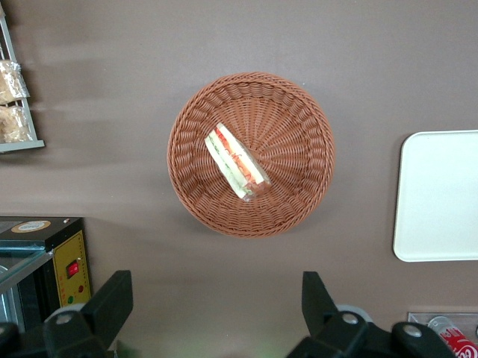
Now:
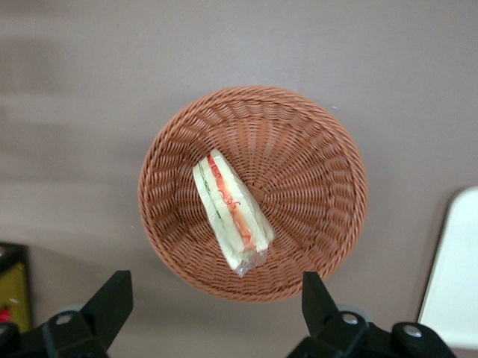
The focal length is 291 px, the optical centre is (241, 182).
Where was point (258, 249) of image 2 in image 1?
[257, 182]
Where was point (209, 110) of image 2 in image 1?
[212, 94]
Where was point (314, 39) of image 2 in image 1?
[282, 36]
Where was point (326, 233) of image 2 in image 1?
[310, 179]
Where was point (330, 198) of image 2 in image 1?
[309, 151]
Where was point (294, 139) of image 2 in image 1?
[277, 110]
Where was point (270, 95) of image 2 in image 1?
[254, 77]
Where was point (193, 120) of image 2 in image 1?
[202, 102]
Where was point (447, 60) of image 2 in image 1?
[380, 39]
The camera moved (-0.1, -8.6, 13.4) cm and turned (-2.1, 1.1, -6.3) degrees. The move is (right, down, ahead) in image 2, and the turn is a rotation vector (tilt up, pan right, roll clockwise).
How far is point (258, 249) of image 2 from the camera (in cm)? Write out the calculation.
In image 1: (257, 182)
Lens distortion: small
Corrected for the turn = (257, 182) rotated by (2.1, -1.1, 6.3) degrees = (252, 173)
Shift in y = 173 - 249 = -76 px
Pixels from centre = 173 - 182 = -9 px
Depth = (focal length * move down - pixels from centre * move ahead) / shift = (291 * (-8.6) - (-9) * 13.4) / (-76) = (-2502.6 - (-120.6)) / (-76) = -2382 / (-76) = 31.3 cm
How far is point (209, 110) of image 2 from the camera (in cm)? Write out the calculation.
In image 1: (212, 94)
Lens distortion: small
Corrected for the turn = (212, 94) rotated by (2.1, -1.1, 6.3) degrees = (217, 79)
Shift in y = 79 - 110 = -31 px
Pixels from centre = 79 - 182 = -103 px
Depth = (focal length * move down - pixels from centre * move ahead) / shift = (291 * (-8.6) - (-103) * 13.4) / (-31) = (-2502.6 - (-1380.2)) / (-31) = -1122.4 / (-31) = 36.2 cm
